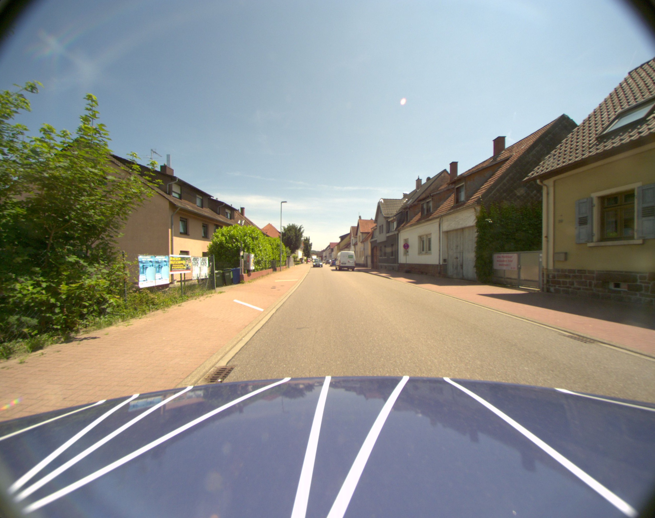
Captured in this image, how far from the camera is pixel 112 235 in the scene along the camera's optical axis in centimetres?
505

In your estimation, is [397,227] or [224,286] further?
[397,227]

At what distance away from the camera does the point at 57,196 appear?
12.7 ft

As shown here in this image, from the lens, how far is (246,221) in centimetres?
3797

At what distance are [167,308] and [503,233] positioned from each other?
15.7m

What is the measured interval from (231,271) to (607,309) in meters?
16.5

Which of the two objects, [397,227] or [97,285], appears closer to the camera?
[97,285]

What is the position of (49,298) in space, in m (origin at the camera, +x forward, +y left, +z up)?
(3.88, 4.71, -0.61)

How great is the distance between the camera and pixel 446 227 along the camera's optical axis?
53.5ft

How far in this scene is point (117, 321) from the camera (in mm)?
5273

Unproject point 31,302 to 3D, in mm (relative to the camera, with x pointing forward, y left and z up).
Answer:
(3598, 4654, -631)

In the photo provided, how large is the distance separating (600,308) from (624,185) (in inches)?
151

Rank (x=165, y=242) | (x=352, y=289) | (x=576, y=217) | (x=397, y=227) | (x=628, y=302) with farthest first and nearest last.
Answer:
(x=397, y=227) → (x=165, y=242) → (x=352, y=289) → (x=576, y=217) → (x=628, y=302)

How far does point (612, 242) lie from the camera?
7501 mm

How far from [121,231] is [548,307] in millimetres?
11965

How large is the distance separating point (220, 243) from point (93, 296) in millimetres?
12638

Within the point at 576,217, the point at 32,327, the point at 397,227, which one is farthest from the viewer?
the point at 397,227

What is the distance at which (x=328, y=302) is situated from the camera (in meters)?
8.80

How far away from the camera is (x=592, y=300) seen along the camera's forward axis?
782 cm

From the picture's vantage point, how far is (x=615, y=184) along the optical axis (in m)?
7.23

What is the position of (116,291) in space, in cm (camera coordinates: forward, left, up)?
(530, 490, -68)

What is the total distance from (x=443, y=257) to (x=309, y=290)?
10.7m
